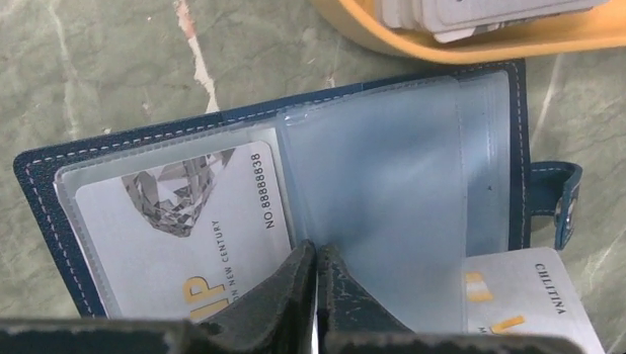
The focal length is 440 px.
How far is the spot at pixel (16, 77) from where the picture was taken?
(a) 9 in (b) 5 in
b
dist the spot at pixel (466, 217) to the spot at pixel (88, 280)?
(a) 22 in (b) 5 in (c) 10 in
b
Let me check the distance from the spot at pixel (16, 77) to the spot at pixel (383, 106).
(a) 2 in (b) 4 in (c) 8 in
b
what's the real distance the spot at pixel (505, 326) to the spot at pixel (170, 308)
(a) 7 in (b) 2 in (c) 12 in (d) 4 in
d
What's the distance from my viewpoint to the spot at pixel (170, 308)?
(a) 3 in (b) 5 in
b
The spot at pixel (88, 280) is less than 10 in from camera, true?
(a) Yes (b) No
a
What depth would a depth sensor at the camera report for the spot at pixel (65, 251)?
(a) 7 in (b) 5 in
b
Please tell me the depth of the spot at pixel (505, 326) as seen from the camera.
(a) 5 in (b) 2 in (c) 1 in (d) 3 in
a
